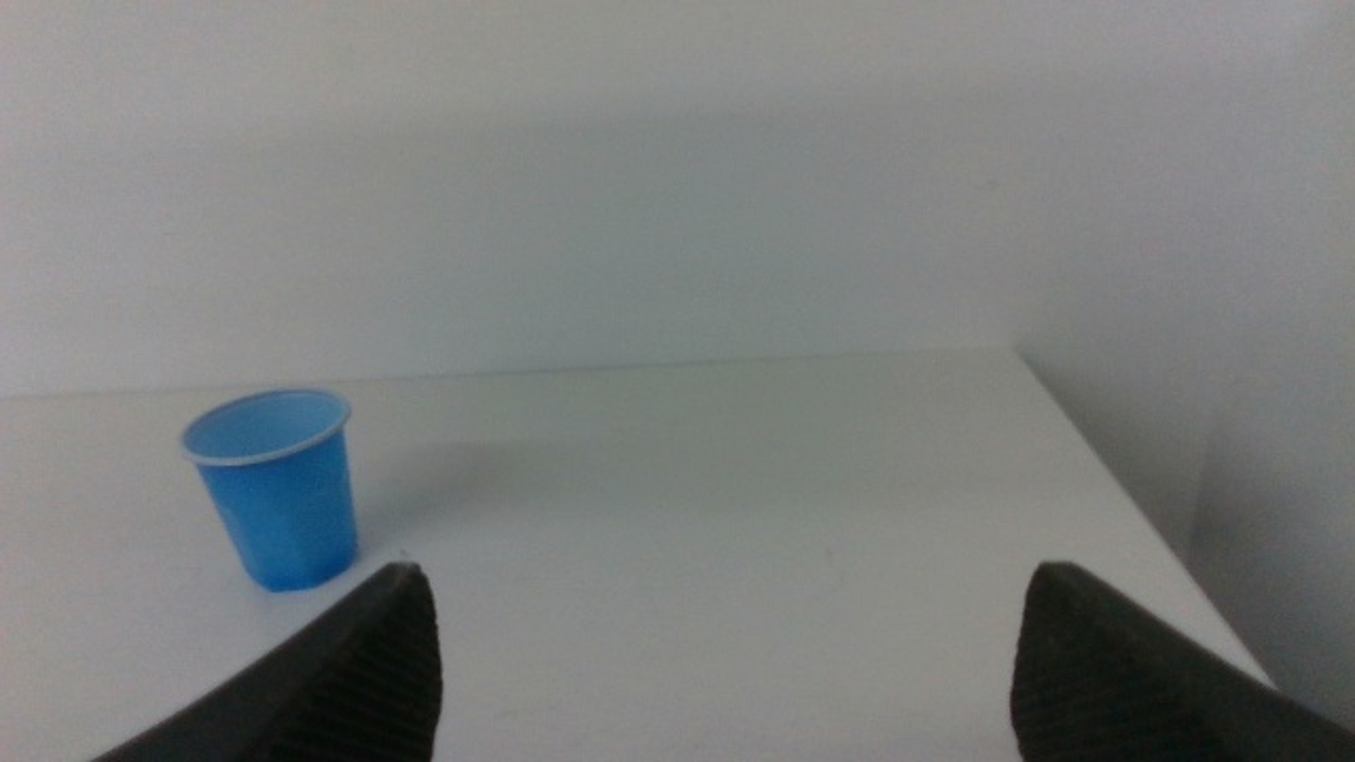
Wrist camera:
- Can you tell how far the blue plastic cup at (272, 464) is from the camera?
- I'd estimate 41 centimetres.
